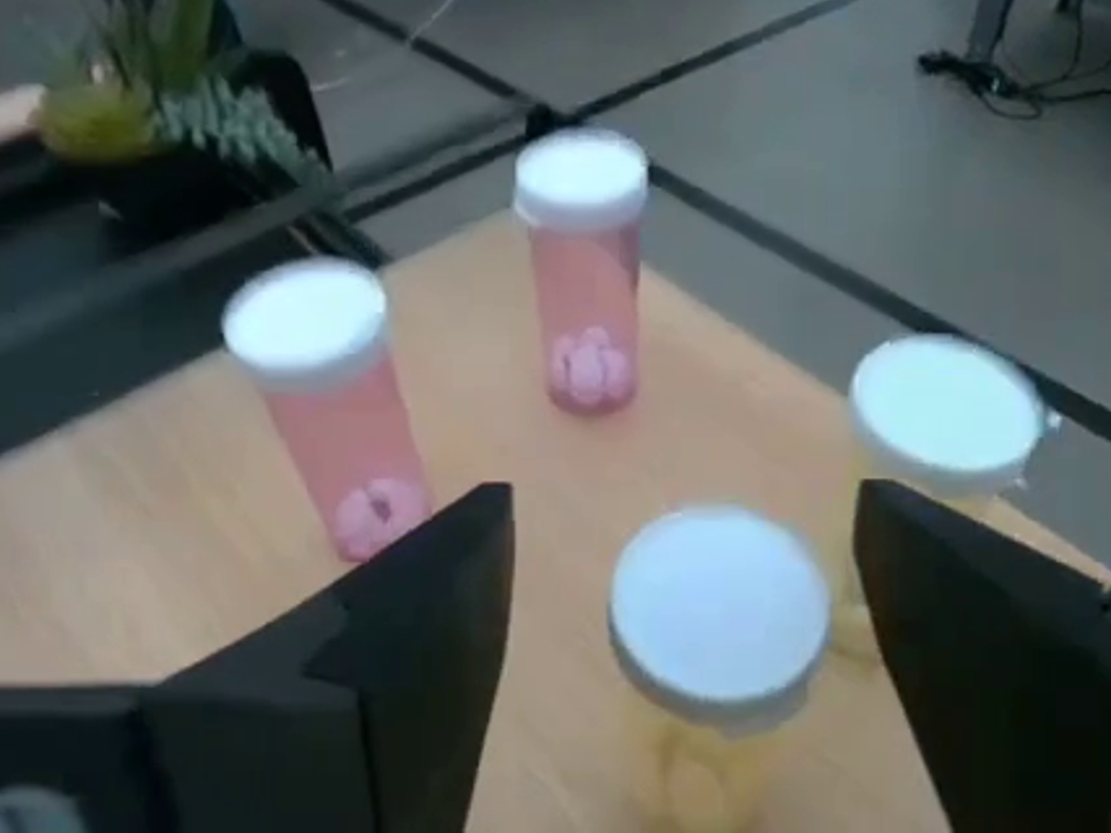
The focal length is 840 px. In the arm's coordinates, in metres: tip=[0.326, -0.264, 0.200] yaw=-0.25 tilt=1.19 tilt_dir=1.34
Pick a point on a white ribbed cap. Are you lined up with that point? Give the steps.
White ribbed cap: at (305, 316)
Going straight down, the gripper lands at: (682, 512)
Offset right in the picture ≈ -0.059 m
Offset up in the picture ≈ 0.040 m
Picture right, in the arm's axes = (cos(yaw), sin(yaw)) = (cos(-0.25), sin(-0.25)) = (0.969, -0.247)
Picture up, in the arm's axes = (-sin(yaw), cos(yaw)) = (0.247, 0.969)
Move = offset right * picture right + offset up * picture up = -0.059 * (0.969, -0.247) + 0.040 * (0.247, 0.969) = (-0.047, 0.053) m
New position = tip + move = (0.326, -0.264) + (-0.047, 0.053) = (0.279, -0.211) m
Distance to move = sqrt((-0.047)^2 + 0.053^2) = 0.071 m
Lined up (within 0.02 m)? 0.071 >= 0.02, so no
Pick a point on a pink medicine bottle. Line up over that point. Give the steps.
Pink medicine bottle: at (584, 170)
Going straight down, the gripper lands at: (682, 512)
Offset right in the picture ≈ -0.014 m
Offset up in the picture ≈ 0.082 m
Picture right, in the arm's axes = (cos(yaw), sin(yaw)) = (cos(-0.25), sin(-0.25)) = (0.969, -0.247)
Picture up, in the arm's axes = (-sin(yaw), cos(yaw)) = (0.247, 0.969)
Move = offset right * picture right + offset up * picture up = -0.014 * (0.969, -0.247) + 0.082 * (0.247, 0.969) = (0.007, 0.083) m
New position = tip + move = (0.326, -0.264) + (0.007, 0.083) = (0.333, -0.181) m
Distance to move = sqrt(0.007^2 + 0.083^2) = 0.083 m
Lined up before moving (within 0.02 m)? 0.083 >= 0.02, so no
